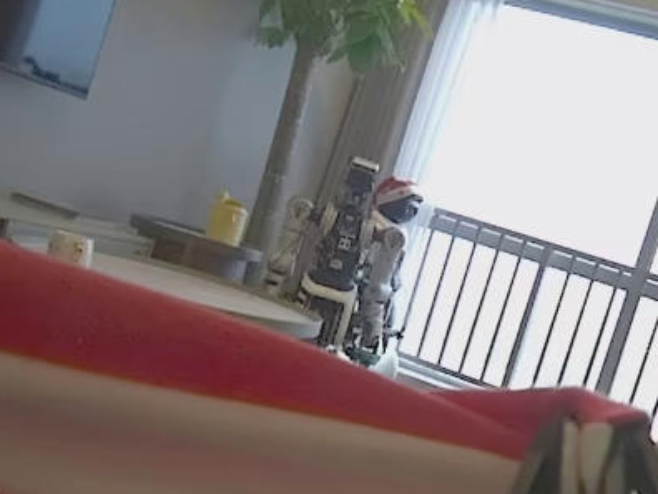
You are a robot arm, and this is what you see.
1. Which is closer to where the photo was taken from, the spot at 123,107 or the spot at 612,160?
The spot at 123,107, I think.
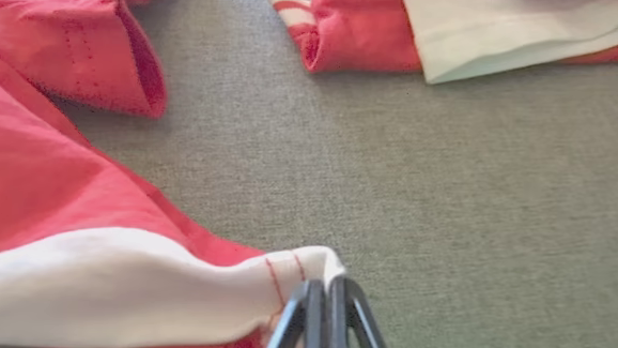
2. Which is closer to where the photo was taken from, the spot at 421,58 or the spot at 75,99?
The spot at 75,99, I think.
